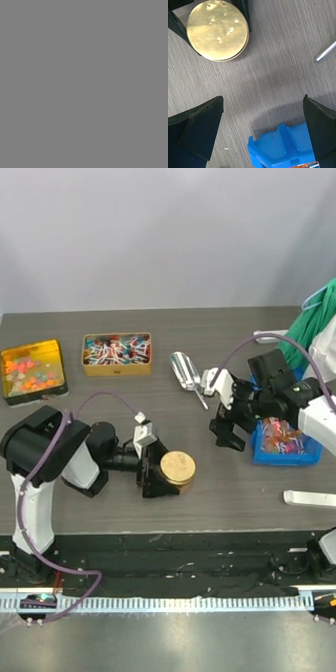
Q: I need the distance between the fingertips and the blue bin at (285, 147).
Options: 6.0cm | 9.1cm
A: 9.1cm
